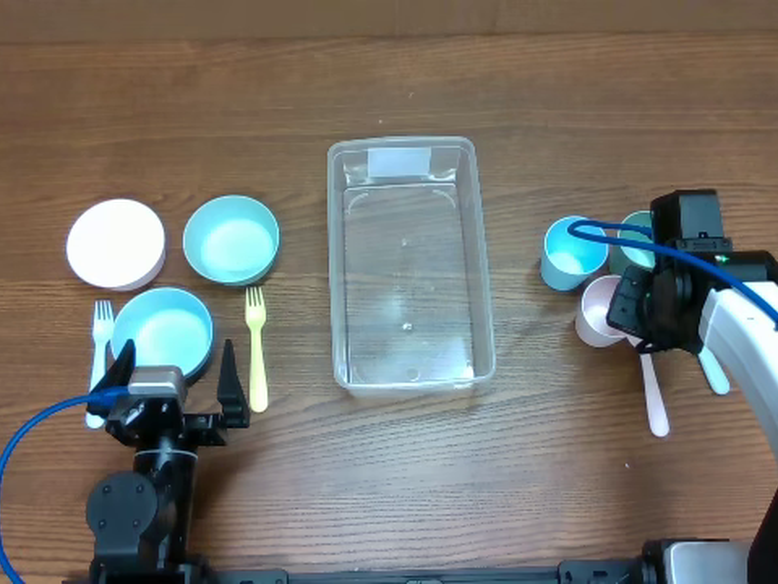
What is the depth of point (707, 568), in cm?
61.0
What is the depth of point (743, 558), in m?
0.54
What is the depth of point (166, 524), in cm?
61.7
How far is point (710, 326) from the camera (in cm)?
58.7
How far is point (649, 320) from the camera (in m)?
0.75
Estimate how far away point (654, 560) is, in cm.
70.8
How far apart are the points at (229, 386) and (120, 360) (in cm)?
11.7
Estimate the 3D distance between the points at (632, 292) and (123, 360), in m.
0.53
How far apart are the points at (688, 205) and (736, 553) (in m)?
0.30
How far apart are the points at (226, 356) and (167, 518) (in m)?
0.17
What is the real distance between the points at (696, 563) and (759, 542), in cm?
16.7
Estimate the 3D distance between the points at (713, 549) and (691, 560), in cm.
4.5
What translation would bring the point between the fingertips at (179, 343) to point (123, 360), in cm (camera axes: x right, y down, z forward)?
-4.7, 1.6, -2.5
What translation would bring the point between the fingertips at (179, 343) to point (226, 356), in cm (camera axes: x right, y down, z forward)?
5.3, 1.1, -2.3
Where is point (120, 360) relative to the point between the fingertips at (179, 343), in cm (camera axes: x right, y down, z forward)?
-4.9, 1.6, -2.8
